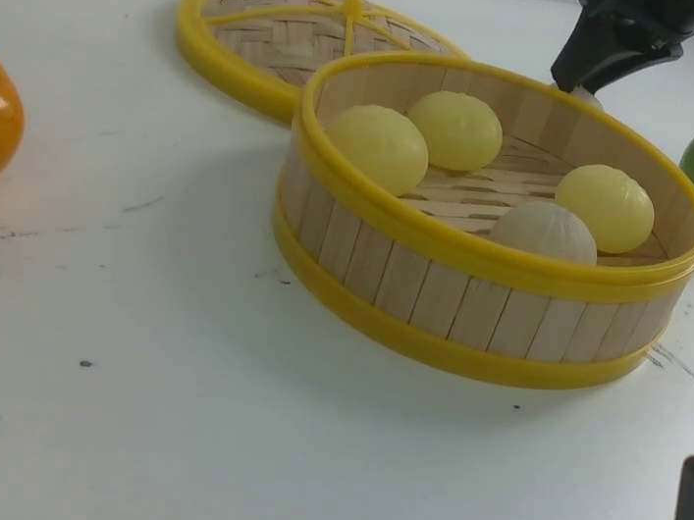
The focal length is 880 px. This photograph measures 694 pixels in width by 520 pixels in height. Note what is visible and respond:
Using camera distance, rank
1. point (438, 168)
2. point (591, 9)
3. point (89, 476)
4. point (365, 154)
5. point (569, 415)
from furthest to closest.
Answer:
point (591, 9) > point (438, 168) > point (365, 154) > point (569, 415) > point (89, 476)

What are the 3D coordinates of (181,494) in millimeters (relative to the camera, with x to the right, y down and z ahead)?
(-56, 80, 307)

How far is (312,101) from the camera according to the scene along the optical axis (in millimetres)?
436

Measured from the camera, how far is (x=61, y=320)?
1.201 feet

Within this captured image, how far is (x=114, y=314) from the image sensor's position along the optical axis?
1.237 feet

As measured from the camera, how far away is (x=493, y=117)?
0.501 m

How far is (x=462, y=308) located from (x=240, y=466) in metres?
0.117

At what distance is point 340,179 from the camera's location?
0.389 meters

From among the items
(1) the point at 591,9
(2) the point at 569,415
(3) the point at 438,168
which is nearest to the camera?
(2) the point at 569,415

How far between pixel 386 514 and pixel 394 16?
1.504 ft

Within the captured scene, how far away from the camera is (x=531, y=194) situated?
501 mm

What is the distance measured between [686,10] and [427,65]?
0.164 m

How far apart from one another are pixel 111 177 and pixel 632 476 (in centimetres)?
28.8

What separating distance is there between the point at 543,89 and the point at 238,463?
1.048 feet

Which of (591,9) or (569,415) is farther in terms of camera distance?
(591,9)

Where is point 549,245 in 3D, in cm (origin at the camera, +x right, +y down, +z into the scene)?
(9.1, -0.7, 39.3)

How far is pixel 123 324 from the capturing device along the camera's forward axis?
373 mm

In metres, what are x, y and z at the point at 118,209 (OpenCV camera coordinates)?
(-0.107, -0.024, 0.439)

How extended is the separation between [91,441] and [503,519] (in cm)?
15.1

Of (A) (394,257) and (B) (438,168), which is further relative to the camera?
(B) (438,168)

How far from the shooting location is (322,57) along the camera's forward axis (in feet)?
1.937

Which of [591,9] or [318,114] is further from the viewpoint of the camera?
[591,9]

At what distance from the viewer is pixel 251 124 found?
1.799ft
